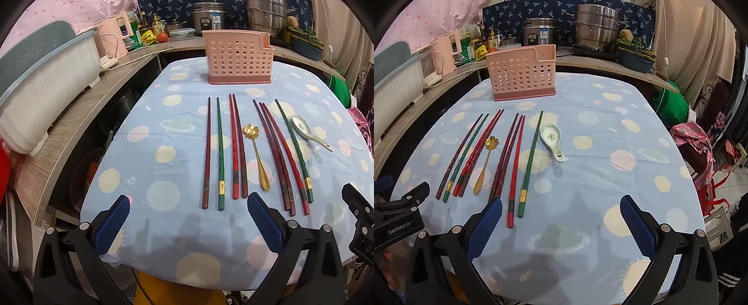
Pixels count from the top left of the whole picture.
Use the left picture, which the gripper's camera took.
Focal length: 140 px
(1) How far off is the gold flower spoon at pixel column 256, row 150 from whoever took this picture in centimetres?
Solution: 20.9 cm.
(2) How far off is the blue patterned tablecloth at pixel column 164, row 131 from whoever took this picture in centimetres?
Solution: 26.2 cm.
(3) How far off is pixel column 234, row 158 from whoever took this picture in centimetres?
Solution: 20.3 cm.
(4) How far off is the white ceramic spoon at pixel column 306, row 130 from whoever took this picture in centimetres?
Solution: 20.8 cm.
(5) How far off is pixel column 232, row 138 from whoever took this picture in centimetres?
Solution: 22.8 cm.
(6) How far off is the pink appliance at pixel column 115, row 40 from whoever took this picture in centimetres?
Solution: 45.4 cm.
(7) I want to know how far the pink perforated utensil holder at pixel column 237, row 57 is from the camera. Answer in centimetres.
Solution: 28.2 cm.
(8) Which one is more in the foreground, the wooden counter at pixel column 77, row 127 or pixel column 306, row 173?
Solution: Pixel column 306, row 173.
